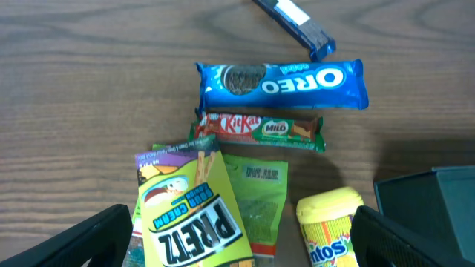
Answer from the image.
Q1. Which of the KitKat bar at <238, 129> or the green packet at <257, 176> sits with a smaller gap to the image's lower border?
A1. the green packet

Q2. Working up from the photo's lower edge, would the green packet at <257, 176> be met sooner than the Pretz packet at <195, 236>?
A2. no

